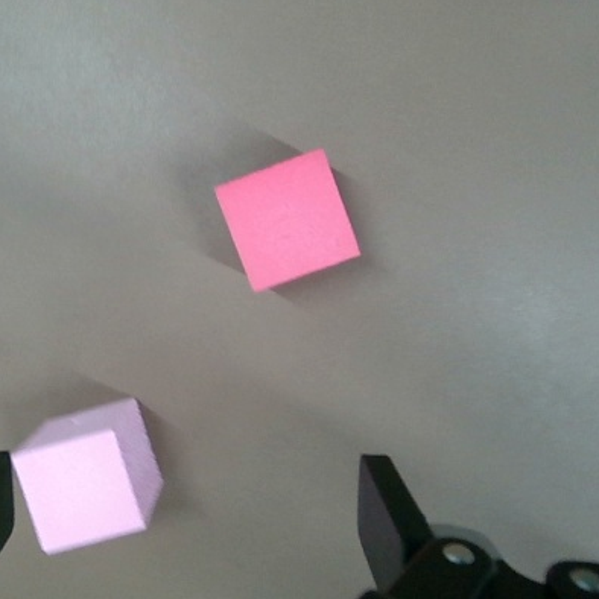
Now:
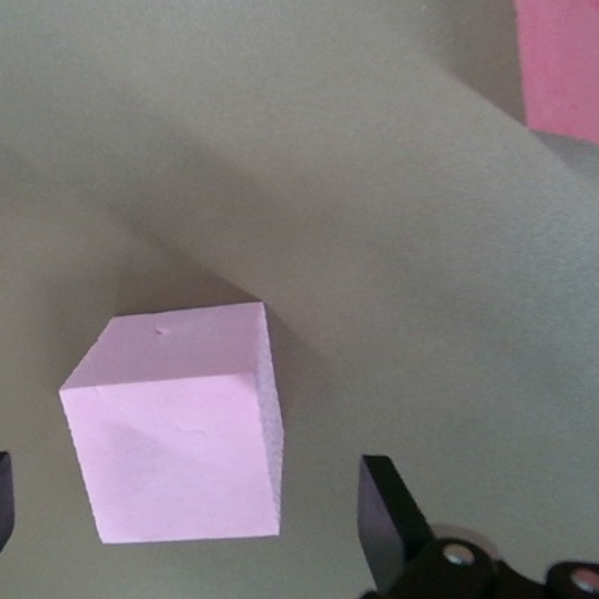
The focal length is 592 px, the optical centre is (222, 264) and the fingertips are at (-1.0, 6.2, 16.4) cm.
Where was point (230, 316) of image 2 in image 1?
[114, 408]
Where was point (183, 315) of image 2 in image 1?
[86, 411]
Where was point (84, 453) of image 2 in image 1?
[29, 495]
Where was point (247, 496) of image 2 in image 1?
[120, 505]
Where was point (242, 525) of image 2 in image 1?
[121, 524]
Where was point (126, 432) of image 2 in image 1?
[52, 477]
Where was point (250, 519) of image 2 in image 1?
[124, 519]
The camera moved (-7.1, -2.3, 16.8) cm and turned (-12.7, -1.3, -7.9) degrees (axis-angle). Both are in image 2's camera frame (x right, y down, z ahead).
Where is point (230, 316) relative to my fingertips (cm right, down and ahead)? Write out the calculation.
In image 1: (114, 408)
Lens distortion: small
Corrected for the turn = (114, 408) rotated by (12.7, 1.3, 7.9) degrees = (121, 259)
Parallax in x = 121 - 230 = -109 px
Pixels from centre = 121 - 222 = -101 px
Depth = (focal length * move right - pixels from centre * move ahead) / parallax = (592 * (-7.1) - (-101) * 16.8) / (-109) = (-4203.2 - (-1696.8)) / (-109) = -2506.4 / (-109) = 23.0 cm
Right of the camera = (x - centre x) * depth / focal length = (230 - 222) * 23.0 / 592 = 0.3 cm
Down from the camera = (y - centre y) * depth / focal length = (316 - 264) * 23.0 / 592 = 2.0 cm
From the fingertips = (right, down, depth) - fingertips = (0.3, 2.0, 23.0) - (-1.0, 6.2, 16.4) = (1.3, -4.2, 6.6) cm
Would closing now pinch that exact spot? no
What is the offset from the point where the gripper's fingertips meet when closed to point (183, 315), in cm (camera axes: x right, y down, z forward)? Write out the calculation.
In image 1: (86, 411)
Lens distortion: small
Corrected for the turn = (86, 411) rotated by (12.7, 1.3, 7.9) degrees = (94, 259)
Parallax in x = 94 - 183 = -89 px
Pixels from centre = 94 - 222 = -128 px
Depth = (focal length * move right - pixels from centre * move ahead) / parallax = (592 * (-7.1) - (-128) * 16.8) / (-89) = (-4203.2 - (-2150.4)) / (-89) = -2052.8 / (-89) = 23.1 cm
Right of the camera = (x - centre x) * depth / focal length = (183 - 222) * 23.1 / 592 = -1.5 cm
Down from the camera = (y - centre y) * depth / focal length = (315 - 264) * 23.1 / 592 = 2.0 cm
From the fingertips = (right, down, depth) - fingertips = (-1.5, 2.0, 23.1) - (-1.0, 6.2, 16.4) = (-0.5, -4.2, 6.7) cm
Would closing now pinch that exact spot? no
